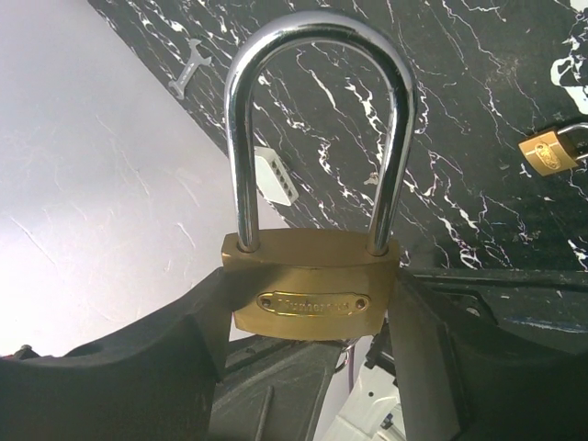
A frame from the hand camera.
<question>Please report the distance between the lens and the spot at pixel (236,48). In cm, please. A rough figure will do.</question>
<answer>approximately 49 centimeters</answer>
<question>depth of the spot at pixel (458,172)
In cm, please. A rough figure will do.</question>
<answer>approximately 39 centimeters</answer>
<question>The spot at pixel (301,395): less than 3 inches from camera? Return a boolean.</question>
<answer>false</answer>
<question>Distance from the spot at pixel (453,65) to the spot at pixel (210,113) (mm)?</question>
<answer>approximately 437 millimeters</answer>
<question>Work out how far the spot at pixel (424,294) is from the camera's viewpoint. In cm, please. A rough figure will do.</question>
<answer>approximately 11 centimeters</answer>
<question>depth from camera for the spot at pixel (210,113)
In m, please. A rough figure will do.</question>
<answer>approximately 0.66 meters</answer>
